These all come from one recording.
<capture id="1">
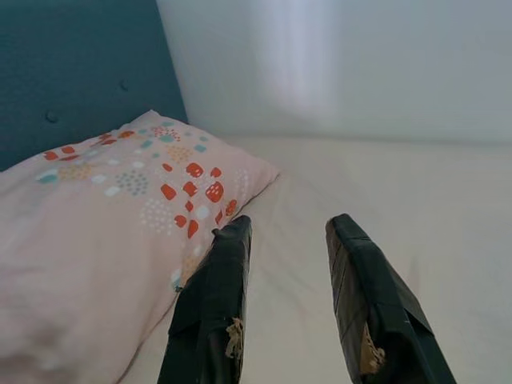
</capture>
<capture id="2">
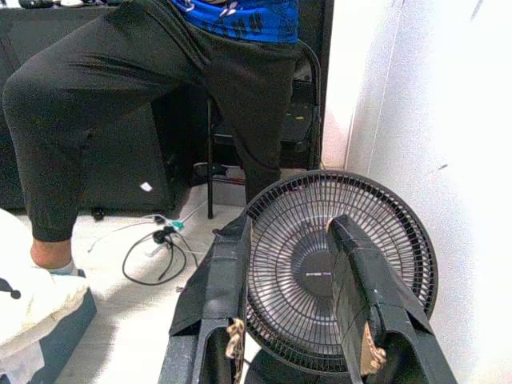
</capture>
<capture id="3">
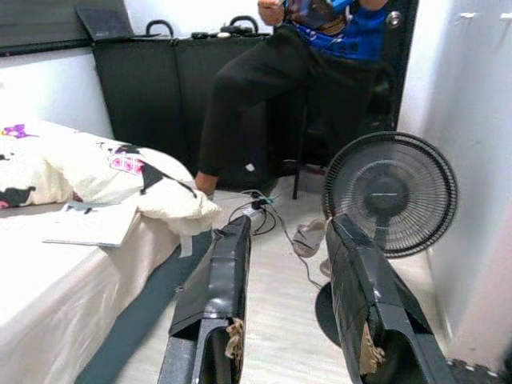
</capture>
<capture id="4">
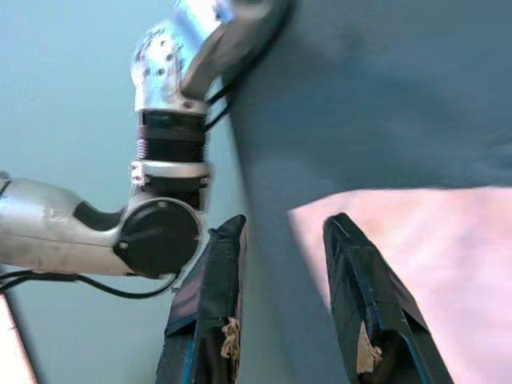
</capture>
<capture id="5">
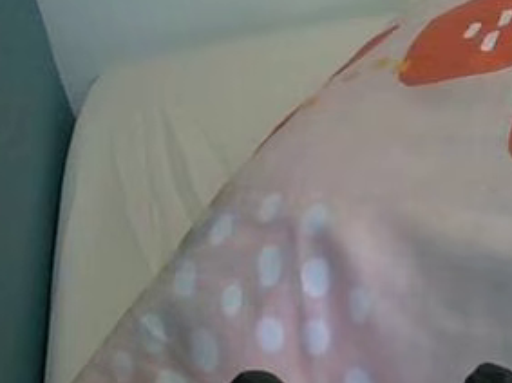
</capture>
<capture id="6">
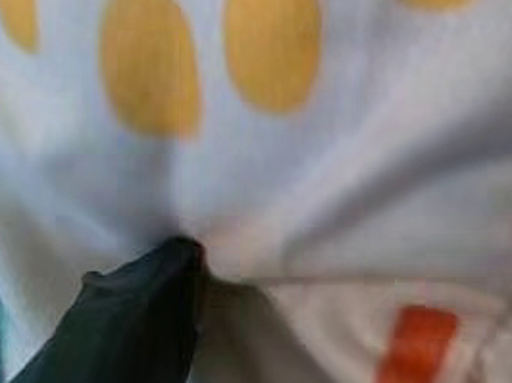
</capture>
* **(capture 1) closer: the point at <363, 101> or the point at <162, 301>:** point at <162, 301>
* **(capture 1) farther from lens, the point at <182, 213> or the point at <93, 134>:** point at <93, 134>
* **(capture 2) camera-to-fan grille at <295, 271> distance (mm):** 554
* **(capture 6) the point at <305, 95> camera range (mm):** 72
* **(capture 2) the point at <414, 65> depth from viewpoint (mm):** 765
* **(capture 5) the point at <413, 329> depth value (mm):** 217
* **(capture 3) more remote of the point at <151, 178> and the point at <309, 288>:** point at <309, 288>
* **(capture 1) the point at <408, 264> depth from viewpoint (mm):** 511
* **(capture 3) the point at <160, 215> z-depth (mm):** 905
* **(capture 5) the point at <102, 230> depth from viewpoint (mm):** 496
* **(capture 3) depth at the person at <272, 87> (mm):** 1014
